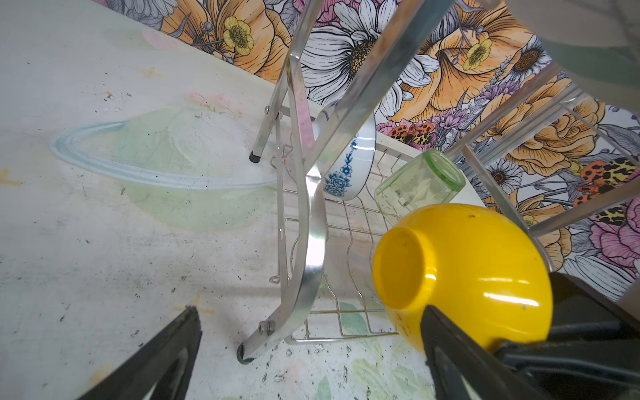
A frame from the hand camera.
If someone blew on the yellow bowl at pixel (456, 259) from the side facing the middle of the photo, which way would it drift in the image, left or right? right
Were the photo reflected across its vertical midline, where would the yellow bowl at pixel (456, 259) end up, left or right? left
